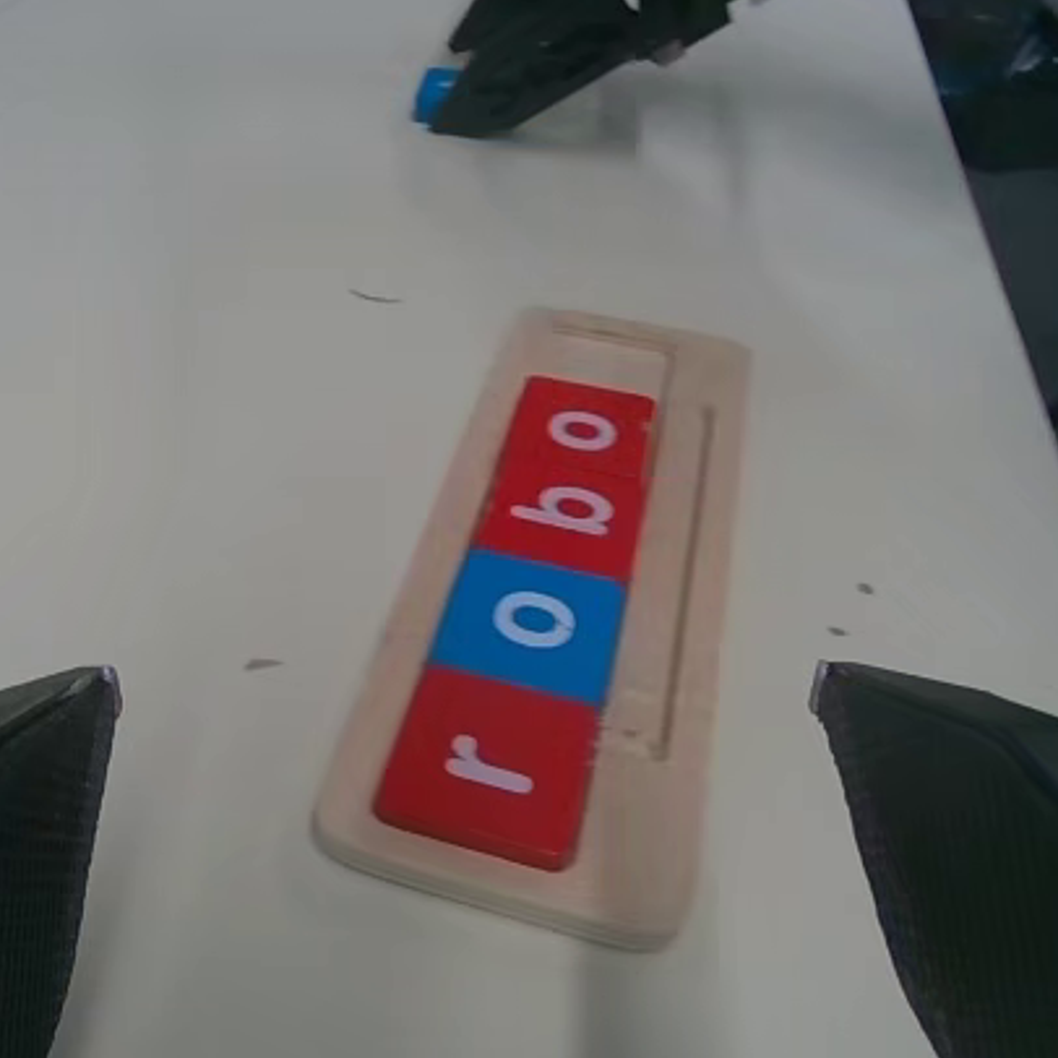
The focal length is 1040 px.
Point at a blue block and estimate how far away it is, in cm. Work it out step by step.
Position in the image: (532, 626)
Opposite edges: (445, 602), (615, 645)
Apparent size = sqrt((615 - 445)^2 + (645 - 602)^2) = 175 px
Physical size ≈ 2.9 cm
Distance = focal length * physical size / apparent size = 1040 * 2.9 / 175 = 17.2 cm
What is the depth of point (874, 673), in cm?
9.7
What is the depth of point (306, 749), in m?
0.17
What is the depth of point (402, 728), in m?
0.16
